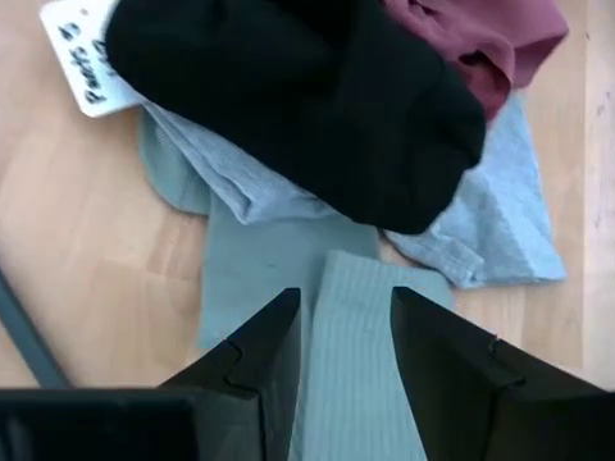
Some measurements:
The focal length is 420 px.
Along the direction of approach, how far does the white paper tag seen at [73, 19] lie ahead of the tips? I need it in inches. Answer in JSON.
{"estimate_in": 4.0}

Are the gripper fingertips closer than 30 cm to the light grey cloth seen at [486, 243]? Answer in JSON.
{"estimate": true}

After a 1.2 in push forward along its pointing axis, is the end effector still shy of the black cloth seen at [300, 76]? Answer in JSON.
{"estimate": true}

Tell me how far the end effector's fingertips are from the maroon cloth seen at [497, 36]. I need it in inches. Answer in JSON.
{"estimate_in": 6.3}

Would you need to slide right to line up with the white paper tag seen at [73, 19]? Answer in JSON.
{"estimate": false}

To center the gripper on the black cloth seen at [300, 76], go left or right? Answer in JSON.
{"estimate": "left"}

